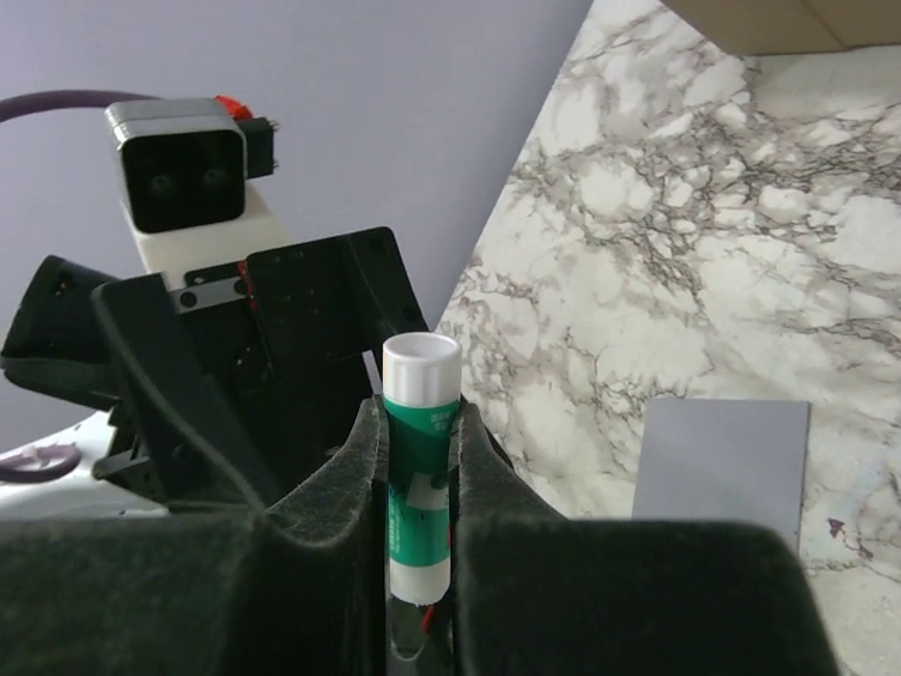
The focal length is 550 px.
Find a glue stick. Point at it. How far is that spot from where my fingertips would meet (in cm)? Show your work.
Where the fingertips would meet: pixel (433, 414), depth ≈ 14.9 cm
Glue stick: pixel (420, 362), depth ≈ 12.7 cm
Ahead = object depth - fingertip depth = 12.7 - 14.9 = -2.2 cm
Right of the fingertips ≈ -0.2 cm
Down from the fingertips ≈ -1.5 cm
Distance = √(ahead² + right² + down²) = √((-2.2)² + (-0.2)² + (-1.5)²) = 2.7 cm
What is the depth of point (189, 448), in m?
0.186
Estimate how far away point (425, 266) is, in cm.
75.8
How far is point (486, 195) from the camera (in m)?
0.749
